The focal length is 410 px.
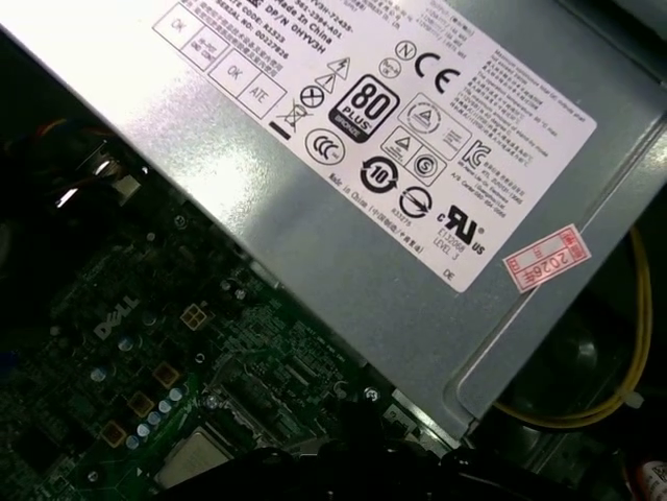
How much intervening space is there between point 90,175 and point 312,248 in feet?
0.514

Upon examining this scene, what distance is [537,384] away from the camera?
0.721 feet

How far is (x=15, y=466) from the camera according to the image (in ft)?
0.652

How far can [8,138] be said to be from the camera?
14.0 cm

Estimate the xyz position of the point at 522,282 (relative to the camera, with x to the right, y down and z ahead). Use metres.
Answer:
(0.034, 0.005, 0.073)

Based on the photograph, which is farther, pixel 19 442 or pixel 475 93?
pixel 19 442

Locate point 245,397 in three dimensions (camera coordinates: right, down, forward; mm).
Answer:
(-44, 71, 205)

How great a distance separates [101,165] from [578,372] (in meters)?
0.263

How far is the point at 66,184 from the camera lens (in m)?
0.171

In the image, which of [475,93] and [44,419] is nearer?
[475,93]

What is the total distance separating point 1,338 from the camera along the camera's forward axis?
0.179 meters

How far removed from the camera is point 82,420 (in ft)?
0.664

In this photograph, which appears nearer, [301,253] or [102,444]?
[301,253]

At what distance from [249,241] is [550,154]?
0.058 meters

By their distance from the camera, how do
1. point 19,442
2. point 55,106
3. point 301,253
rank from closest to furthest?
point 301,253 < point 55,106 < point 19,442

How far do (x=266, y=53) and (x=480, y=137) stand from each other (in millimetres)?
44

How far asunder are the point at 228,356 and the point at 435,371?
0.157 m

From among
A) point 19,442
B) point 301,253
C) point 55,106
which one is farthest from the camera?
point 19,442

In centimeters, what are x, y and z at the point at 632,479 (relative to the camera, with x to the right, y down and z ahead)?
(11.6, 8.7, 15.9)

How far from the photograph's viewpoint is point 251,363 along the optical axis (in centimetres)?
20.8

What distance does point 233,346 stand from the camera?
208 millimetres

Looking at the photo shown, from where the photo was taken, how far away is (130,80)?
77mm

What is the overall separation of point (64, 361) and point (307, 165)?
198 mm
